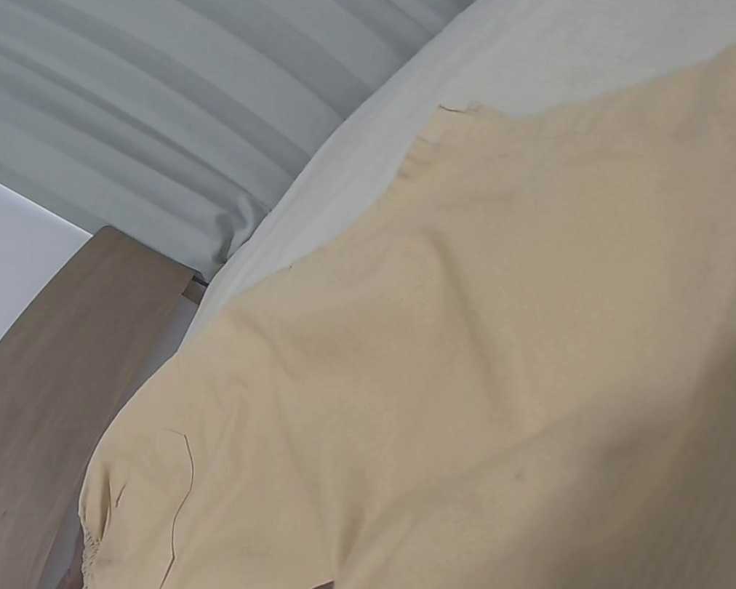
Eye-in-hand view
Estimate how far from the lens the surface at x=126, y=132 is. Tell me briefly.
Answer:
104.0 centimetres, roughly.
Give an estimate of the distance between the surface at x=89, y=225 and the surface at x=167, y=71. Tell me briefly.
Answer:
That's roughly 62.0 centimetres.
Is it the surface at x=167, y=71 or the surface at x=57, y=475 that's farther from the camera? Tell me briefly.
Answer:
The farther one is the surface at x=167, y=71.
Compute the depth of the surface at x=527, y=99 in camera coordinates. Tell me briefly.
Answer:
The surface at x=527, y=99 sits about 21.1 centimetres away.
